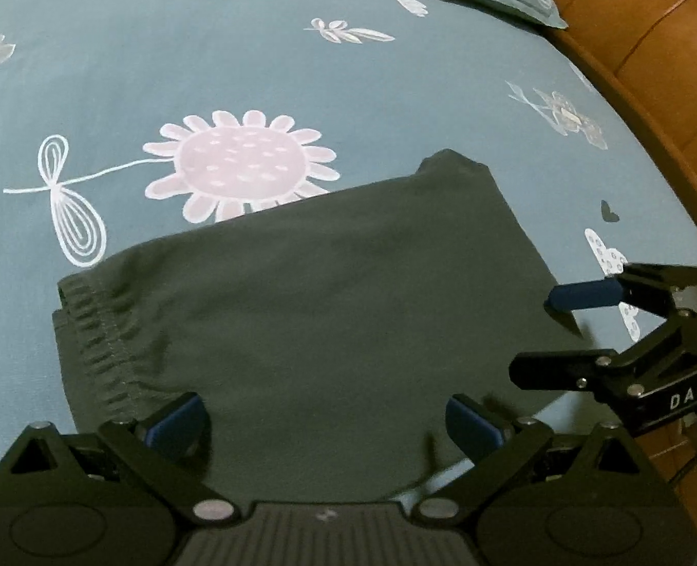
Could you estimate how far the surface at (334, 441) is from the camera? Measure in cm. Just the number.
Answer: 17.6
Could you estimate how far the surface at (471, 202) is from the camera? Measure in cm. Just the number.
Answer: 29.7
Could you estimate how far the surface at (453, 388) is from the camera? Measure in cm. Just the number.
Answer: 21.3
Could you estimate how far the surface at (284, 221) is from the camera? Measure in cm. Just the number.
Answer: 22.1
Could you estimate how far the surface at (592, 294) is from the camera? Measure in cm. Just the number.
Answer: 23.0
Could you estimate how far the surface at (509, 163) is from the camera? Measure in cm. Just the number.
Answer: 37.8
